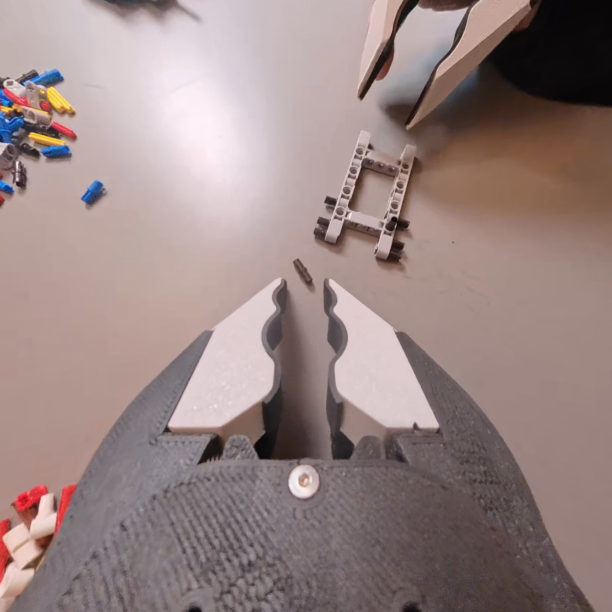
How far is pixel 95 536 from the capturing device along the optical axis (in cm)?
4.6

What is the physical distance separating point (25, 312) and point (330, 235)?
180 mm

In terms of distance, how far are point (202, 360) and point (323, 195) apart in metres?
0.137

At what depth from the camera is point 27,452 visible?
0.128m

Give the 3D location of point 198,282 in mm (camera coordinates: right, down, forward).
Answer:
(-65, -14, 155)

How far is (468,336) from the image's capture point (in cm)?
15.4

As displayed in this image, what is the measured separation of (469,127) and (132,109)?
0.246 meters

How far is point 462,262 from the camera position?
0.545ft

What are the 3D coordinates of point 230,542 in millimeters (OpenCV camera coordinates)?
(-13, 39, 43)

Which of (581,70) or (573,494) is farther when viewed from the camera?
(581,70)

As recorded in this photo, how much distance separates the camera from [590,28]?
0.639 ft

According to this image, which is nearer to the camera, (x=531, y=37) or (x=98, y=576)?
(x=98, y=576)

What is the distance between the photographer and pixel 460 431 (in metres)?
0.063

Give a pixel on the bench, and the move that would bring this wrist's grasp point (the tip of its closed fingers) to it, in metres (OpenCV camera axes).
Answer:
(204, 231), offset (-0.064, -0.033, 0.010)

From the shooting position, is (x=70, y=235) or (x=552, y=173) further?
(x=552, y=173)

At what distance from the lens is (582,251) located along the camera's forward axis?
17.2 centimetres

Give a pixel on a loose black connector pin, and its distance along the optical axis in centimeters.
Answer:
(302,272), 15.5 centimeters

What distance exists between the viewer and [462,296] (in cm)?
16.0

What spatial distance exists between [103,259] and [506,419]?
25.2 centimetres
